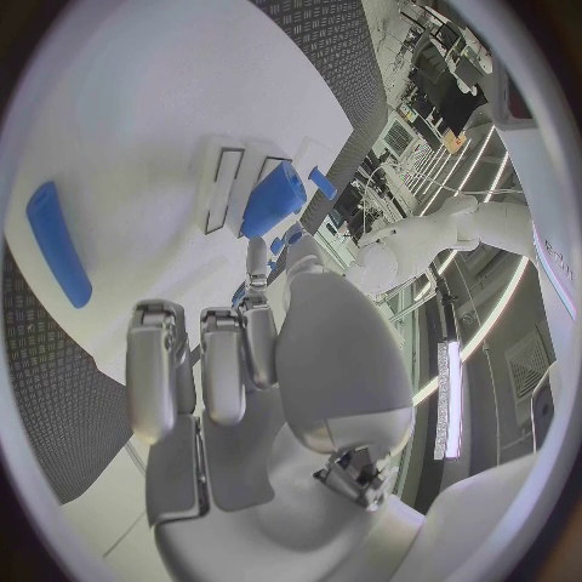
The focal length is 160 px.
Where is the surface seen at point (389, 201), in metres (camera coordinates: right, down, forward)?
(0.513, -0.348, 0.664)

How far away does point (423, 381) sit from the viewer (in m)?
1.696

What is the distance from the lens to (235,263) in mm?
234

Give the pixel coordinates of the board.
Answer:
(146, 109)

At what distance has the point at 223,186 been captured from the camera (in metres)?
0.095

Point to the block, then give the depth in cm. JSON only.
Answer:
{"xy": [272, 200], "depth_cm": 11.9}

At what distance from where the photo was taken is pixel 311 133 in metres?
0.148

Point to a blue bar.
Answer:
(58, 243)

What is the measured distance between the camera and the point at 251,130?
92 millimetres

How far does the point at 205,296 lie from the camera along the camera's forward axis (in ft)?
0.703

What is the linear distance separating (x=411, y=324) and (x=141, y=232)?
3261 mm

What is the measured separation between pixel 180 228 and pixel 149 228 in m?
0.025

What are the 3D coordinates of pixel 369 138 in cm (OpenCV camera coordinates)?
(23.9, -34.7, 35.5)

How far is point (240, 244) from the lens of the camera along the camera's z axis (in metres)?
0.205

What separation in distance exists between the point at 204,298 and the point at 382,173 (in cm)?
81.5

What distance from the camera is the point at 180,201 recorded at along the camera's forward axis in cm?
8.6

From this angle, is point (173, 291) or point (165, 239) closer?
point (165, 239)

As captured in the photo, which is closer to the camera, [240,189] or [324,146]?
[240,189]

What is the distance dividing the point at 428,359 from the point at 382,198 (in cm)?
238.1

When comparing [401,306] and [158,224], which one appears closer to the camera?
[158,224]
